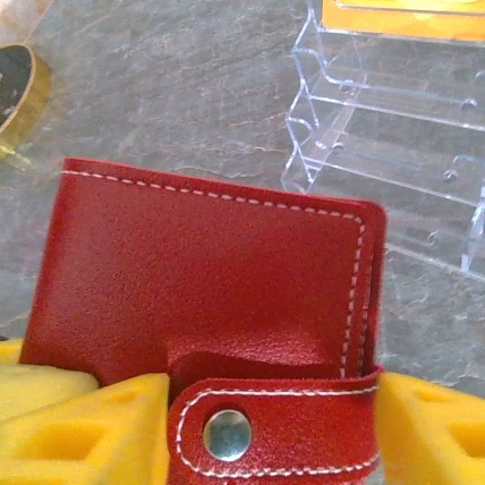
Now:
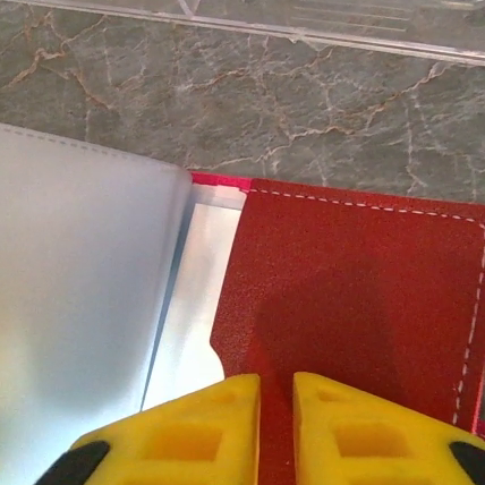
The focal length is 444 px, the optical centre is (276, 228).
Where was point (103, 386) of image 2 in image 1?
out of view
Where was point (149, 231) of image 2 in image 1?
hidden
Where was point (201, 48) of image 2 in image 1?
[471, 292]
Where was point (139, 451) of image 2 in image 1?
on the gripper
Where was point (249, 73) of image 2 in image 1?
out of view
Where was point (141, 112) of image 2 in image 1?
[427, 327]
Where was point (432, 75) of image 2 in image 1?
out of view
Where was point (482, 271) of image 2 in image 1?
out of view
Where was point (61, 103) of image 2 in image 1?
hidden
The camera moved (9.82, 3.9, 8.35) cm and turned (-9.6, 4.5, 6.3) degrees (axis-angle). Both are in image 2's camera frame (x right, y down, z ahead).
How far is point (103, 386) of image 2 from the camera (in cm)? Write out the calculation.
In image 1: out of view, so can't triangulate
Estimated depth ≈ 9.7 cm
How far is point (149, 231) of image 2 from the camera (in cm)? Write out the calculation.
In image 1: hidden, so can't triangulate
Estimated depth ≈ 10.4 cm
